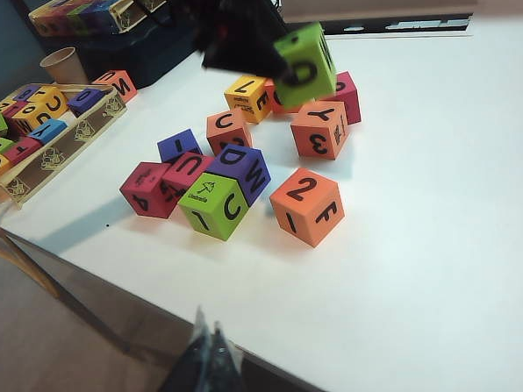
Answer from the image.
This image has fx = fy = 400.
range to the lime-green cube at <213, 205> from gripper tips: 32.8 centimetres
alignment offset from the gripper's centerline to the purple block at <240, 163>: left 0.5 centimetres; down 14.1 centimetres
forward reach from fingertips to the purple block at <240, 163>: 33.9 centimetres
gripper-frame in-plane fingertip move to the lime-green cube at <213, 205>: left 3.3 centimetres; down 16.2 centimetres
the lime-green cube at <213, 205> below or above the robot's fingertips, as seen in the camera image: above
